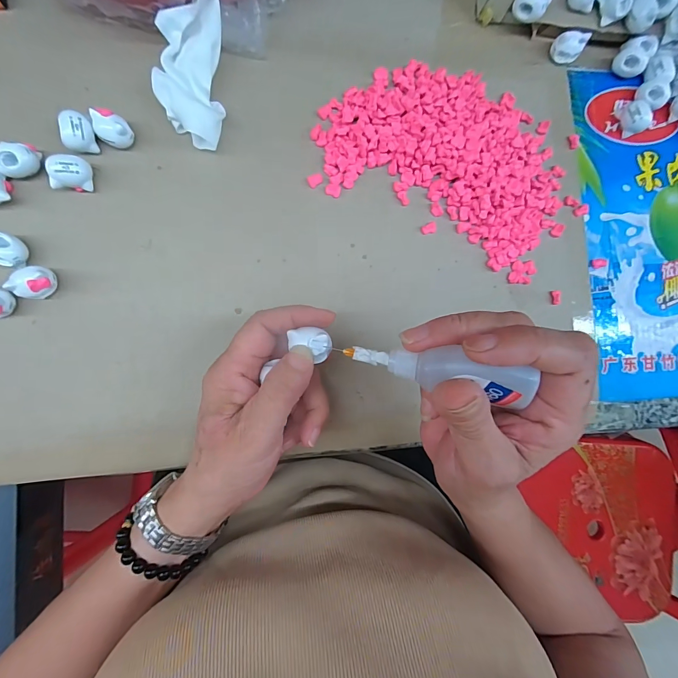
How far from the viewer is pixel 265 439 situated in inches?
7.60

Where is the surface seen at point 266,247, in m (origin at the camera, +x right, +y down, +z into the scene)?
(-0.057, -0.071, 0.269)

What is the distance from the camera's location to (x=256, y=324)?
20.7cm

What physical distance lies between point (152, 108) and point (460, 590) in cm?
39.3

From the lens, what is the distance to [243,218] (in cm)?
26.8

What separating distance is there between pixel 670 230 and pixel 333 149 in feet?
1.023

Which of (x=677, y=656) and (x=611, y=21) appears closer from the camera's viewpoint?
(x=611, y=21)

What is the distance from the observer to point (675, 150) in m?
0.322

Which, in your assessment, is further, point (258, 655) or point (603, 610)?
point (603, 610)

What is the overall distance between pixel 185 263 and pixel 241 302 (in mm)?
50

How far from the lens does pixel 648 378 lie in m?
0.317

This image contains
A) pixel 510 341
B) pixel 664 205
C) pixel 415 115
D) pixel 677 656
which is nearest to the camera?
pixel 510 341

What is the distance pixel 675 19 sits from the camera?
29.2cm

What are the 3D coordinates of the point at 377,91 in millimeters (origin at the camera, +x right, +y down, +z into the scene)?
(31, -198, 278)

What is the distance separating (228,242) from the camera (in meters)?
0.265

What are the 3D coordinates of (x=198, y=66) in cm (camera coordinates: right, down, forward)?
(-9.9, -19.1, 24.2)

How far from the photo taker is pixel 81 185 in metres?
0.242

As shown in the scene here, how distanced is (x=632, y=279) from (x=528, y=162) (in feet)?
0.459

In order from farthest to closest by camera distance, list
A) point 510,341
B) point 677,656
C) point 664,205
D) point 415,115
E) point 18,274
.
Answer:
1. point 677,656
2. point 664,205
3. point 415,115
4. point 18,274
5. point 510,341

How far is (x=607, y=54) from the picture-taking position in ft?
1.044

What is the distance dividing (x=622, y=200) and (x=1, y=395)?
0.515 metres

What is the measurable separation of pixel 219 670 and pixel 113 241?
0.269 metres

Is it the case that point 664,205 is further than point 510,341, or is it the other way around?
point 664,205
